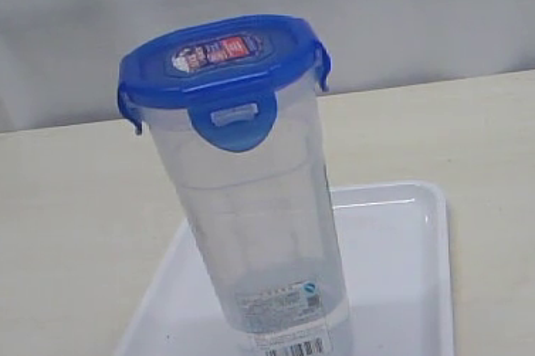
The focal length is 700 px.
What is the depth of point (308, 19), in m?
0.699
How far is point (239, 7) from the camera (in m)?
0.695
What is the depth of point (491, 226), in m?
0.491
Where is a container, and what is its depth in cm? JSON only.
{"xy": [223, 91], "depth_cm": 26.1}
